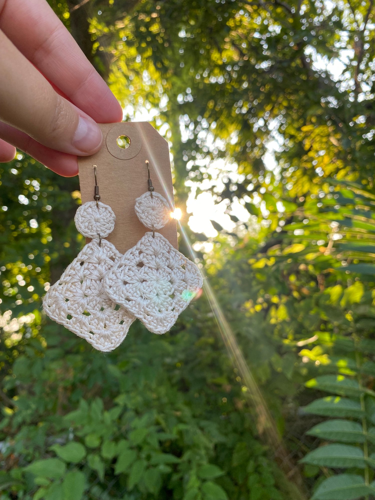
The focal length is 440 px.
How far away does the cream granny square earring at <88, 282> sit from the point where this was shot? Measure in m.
0.189m
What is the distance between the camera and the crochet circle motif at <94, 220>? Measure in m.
0.189m
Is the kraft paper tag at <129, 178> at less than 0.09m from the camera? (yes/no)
no
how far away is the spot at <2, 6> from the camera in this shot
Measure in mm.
172mm
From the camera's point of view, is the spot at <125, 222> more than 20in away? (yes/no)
no
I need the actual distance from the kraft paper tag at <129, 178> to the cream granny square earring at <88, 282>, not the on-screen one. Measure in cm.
5.0cm
